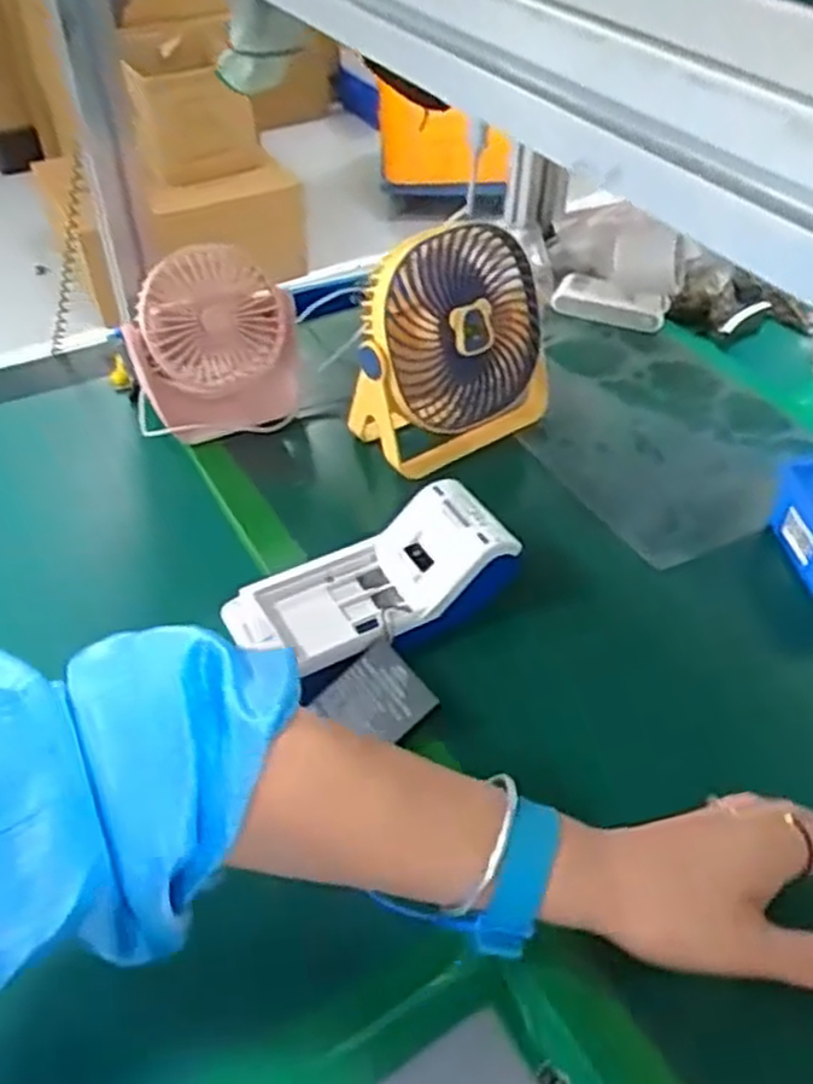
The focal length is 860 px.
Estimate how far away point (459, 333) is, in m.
0.628
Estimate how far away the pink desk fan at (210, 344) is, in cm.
68.0
